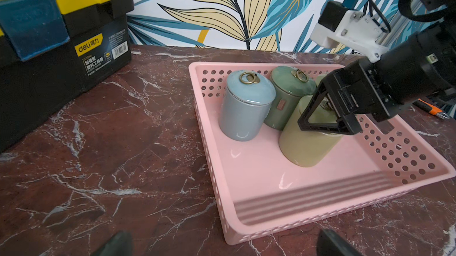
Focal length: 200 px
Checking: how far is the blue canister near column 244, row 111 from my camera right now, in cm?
Estimated at 29 cm.
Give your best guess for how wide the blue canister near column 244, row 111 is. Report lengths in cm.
Looks like 7 cm.
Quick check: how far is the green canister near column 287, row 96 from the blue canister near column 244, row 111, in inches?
The distance is about 3 in.
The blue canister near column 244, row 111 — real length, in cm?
11 cm or so.
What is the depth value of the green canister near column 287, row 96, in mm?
Depth: 324 mm.
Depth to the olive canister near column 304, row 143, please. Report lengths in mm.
It's about 302 mm away.
